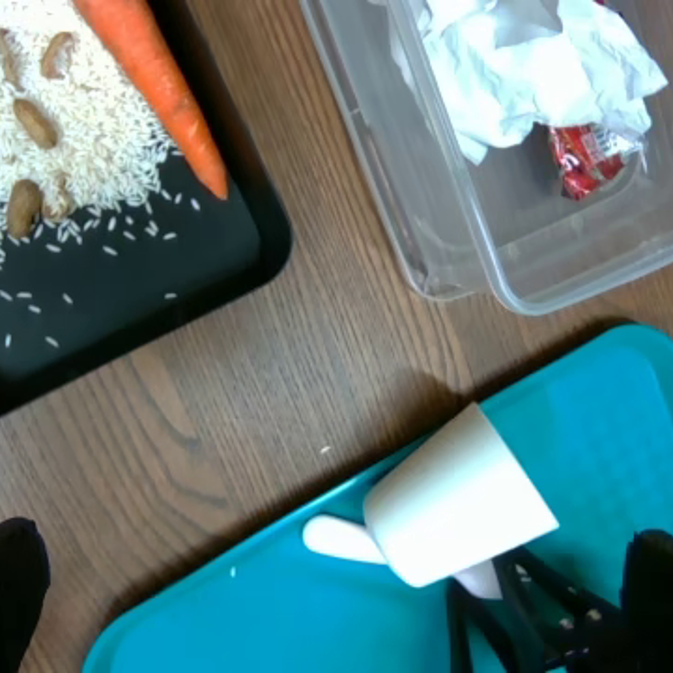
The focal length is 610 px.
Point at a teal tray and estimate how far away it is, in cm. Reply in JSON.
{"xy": [286, 610], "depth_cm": 35.8}
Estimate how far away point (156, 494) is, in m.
0.332
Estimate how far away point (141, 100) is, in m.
0.299
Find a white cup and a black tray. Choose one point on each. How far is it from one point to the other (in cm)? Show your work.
White cup: pixel (457, 511), depth ≈ 30.9 cm
Black tray: pixel (144, 290), depth ≈ 31.6 cm
Difference in the image plane ≈ 19.7 cm
Depth difference = 31.6 - 30.9 = 0.7 cm
Total distance = √(difference in the image plane² + depth difference²) = √(19.7² + 0.7²) = 19.7 cm
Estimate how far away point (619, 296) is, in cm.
39.3
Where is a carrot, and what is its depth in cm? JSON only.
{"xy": [120, 30], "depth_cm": 27.1}
